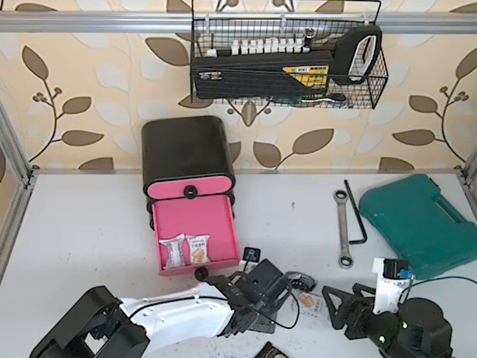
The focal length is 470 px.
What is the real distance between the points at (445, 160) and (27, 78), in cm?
106.2
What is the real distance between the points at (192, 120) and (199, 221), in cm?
24.9
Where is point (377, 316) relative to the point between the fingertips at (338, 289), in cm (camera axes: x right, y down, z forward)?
3.7, 2.9, -9.9
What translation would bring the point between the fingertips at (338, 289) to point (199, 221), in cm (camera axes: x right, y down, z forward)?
-26.1, -12.2, 16.9
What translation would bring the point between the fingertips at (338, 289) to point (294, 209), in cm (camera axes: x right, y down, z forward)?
-3.1, -15.1, 30.5
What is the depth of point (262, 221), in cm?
113.5
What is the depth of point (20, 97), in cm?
109.8
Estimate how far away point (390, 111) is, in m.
1.12
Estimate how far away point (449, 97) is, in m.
1.09
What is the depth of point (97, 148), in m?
1.21
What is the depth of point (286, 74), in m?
0.84
